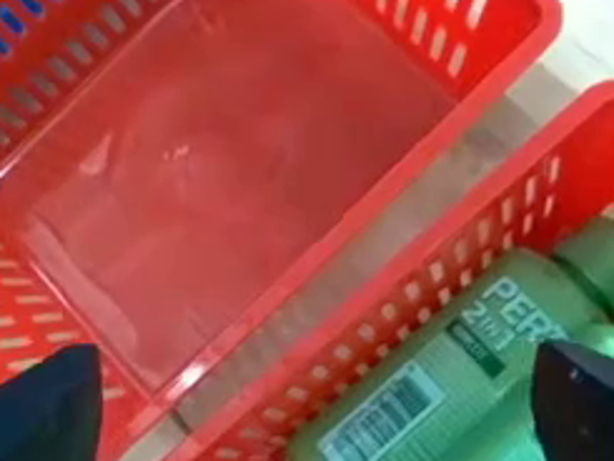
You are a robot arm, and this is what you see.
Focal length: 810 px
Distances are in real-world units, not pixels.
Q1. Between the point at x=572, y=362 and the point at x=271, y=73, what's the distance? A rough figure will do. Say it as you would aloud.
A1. sixteen centimetres

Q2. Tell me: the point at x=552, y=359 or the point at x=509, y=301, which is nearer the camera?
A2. the point at x=552, y=359

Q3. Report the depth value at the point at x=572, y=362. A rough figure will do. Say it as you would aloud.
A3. ten centimetres

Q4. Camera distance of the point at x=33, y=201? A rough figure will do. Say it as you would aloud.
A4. twenty-four centimetres

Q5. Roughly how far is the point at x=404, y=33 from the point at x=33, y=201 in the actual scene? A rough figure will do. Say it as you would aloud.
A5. twelve centimetres

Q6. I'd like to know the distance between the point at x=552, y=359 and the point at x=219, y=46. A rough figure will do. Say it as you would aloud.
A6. seventeen centimetres

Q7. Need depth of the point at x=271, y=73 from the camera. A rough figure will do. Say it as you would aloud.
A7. twenty-four centimetres

